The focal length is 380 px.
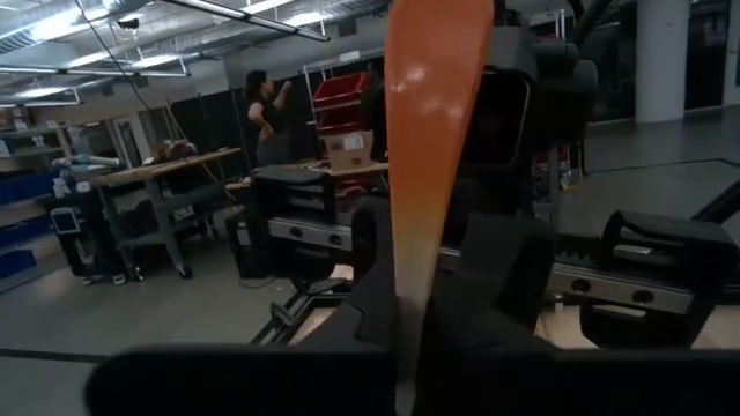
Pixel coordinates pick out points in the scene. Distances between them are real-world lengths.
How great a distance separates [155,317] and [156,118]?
3120 millimetres

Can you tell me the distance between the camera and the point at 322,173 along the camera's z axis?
166 mm

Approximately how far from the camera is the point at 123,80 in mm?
5151

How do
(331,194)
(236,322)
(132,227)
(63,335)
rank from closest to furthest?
1. (331,194)
2. (236,322)
3. (63,335)
4. (132,227)

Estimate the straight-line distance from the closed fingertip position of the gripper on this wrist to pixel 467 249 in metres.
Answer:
0.03

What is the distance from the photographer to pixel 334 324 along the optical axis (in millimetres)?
66

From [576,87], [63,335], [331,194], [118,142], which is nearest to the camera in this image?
[576,87]

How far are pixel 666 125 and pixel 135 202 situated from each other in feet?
22.53

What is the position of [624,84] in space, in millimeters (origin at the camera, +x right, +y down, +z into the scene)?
(3500, -1756, 5134)

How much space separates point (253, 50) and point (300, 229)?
18.729 feet

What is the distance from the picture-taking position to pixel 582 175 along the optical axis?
155.06 inches

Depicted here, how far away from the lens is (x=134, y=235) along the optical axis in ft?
11.68

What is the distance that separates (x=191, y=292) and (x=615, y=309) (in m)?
3.41

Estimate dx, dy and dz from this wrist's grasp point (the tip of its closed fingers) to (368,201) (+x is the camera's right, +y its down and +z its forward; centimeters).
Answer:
(-1.2, -2.3, 3.9)

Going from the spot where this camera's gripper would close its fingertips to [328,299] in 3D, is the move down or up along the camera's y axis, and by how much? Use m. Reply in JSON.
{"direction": "down", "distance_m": 0.146}

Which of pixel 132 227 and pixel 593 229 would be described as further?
pixel 132 227

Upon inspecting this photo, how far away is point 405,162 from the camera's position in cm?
7.1

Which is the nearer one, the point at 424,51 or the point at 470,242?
the point at 424,51

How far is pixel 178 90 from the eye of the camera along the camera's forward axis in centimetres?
520.6

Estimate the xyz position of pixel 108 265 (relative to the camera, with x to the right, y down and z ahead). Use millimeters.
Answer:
(-2565, 521, 3601)

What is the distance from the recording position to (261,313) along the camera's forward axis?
252.7 centimetres

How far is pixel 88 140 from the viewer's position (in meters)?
4.86

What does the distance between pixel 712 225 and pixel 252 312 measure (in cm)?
270.8

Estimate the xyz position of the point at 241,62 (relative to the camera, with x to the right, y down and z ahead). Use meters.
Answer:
(-1.829, -2.072, 5.191)

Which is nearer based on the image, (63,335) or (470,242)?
(470,242)

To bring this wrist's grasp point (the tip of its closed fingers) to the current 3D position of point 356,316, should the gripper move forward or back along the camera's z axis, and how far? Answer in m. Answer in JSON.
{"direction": "back", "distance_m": 0.041}

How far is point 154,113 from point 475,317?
5.71m
